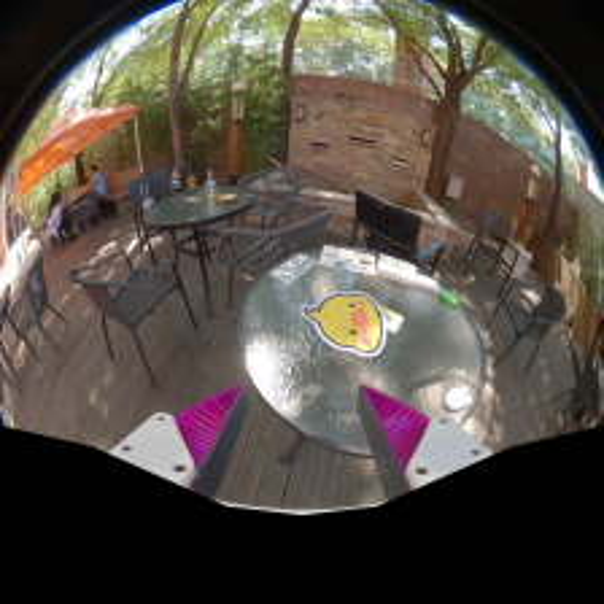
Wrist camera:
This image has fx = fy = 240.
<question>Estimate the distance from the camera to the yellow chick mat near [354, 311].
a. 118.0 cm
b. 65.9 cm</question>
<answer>b.</answer>
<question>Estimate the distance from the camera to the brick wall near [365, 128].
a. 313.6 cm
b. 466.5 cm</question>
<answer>a.</answer>
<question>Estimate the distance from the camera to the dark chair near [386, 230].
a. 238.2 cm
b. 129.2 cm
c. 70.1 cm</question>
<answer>b.</answer>
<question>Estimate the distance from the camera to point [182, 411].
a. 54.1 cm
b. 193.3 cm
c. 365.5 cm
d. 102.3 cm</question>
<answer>d.</answer>
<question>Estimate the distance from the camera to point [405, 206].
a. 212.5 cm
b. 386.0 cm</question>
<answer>b.</answer>
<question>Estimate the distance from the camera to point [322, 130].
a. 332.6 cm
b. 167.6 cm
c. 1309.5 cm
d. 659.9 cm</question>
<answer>a.</answer>
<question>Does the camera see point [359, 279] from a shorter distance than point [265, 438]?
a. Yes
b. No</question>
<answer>a.</answer>
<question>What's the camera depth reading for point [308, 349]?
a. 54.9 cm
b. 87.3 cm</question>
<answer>a.</answer>
